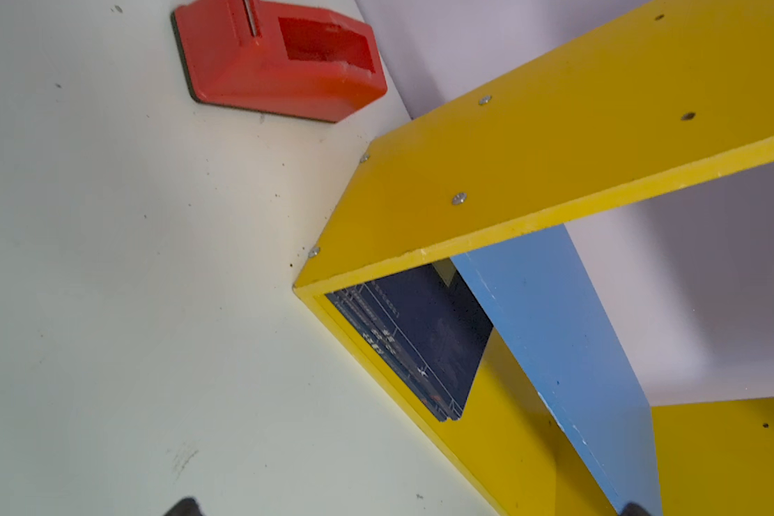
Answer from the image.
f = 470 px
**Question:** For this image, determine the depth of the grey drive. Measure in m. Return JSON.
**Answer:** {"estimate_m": null}

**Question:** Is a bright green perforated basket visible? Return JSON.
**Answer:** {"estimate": false}

**Question:** Point to the red tape dispenser, then give the depth in m. Return JSON.
**Answer:** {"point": [279, 51], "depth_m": 0.322}

